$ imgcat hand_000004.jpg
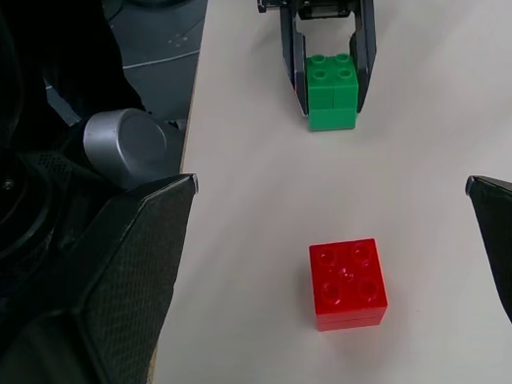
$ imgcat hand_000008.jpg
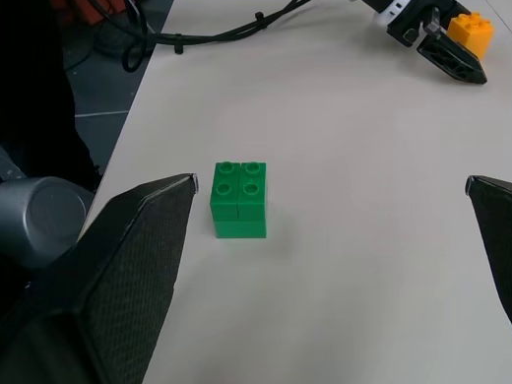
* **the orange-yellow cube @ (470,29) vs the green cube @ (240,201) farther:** The orange-yellow cube.
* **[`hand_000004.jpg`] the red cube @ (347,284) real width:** 3.1 centimetres.
